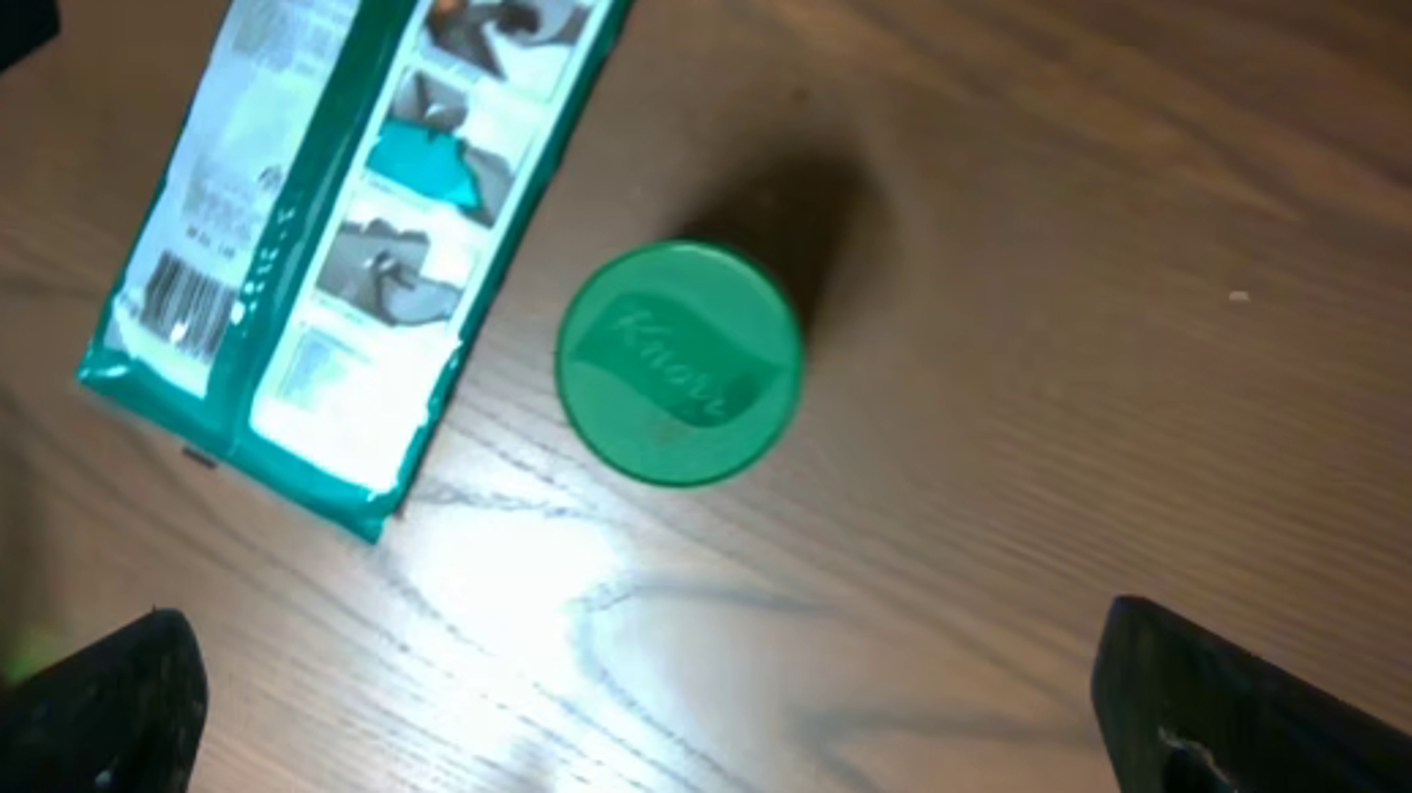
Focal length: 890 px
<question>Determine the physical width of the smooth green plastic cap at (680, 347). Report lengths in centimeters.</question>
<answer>Close to 6.4 cm.</answer>
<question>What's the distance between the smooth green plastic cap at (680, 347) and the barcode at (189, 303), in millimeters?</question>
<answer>Estimated: 203 mm.</answer>
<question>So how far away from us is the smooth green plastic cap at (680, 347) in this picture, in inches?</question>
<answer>The camera is 9.1 in from the smooth green plastic cap at (680, 347).</answer>
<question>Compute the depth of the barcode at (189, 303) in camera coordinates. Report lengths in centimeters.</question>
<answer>It's roughly 32.9 cm from the lens.</answer>
